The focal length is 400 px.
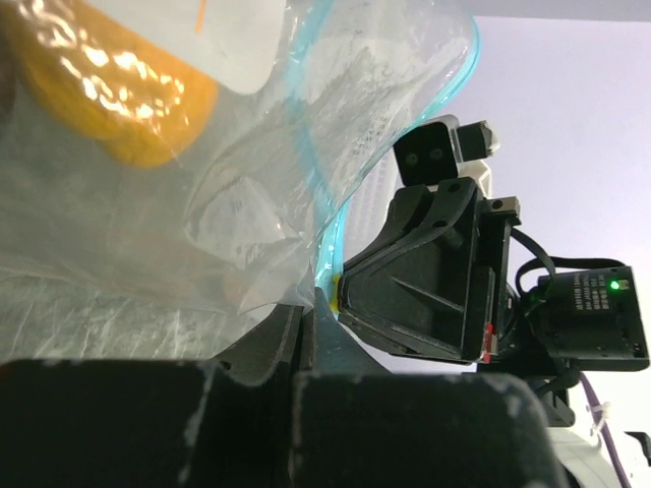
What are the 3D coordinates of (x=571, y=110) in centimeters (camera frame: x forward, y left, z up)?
(75.7, -47.5, 26.2)

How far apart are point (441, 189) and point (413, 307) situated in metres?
0.080

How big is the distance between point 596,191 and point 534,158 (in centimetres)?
12.5

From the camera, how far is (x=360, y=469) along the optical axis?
0.029 meters

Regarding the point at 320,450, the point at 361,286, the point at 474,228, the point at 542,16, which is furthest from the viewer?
the point at 542,16

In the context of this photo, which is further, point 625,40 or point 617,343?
point 625,40

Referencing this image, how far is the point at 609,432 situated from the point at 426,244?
29.9 centimetres

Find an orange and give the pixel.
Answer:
(122, 92)

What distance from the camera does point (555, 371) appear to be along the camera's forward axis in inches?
10.93

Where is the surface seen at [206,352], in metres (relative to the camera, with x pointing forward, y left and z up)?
(0.359, 0.106, -0.096)

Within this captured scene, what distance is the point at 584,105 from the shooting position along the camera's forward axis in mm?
751

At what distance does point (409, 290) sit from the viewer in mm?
181

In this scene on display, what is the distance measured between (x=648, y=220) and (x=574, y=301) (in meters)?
0.636

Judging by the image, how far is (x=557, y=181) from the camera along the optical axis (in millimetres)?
751

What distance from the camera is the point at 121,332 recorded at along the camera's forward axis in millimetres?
252

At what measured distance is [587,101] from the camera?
750mm

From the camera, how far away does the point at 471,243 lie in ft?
0.689

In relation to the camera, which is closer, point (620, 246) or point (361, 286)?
point (361, 286)
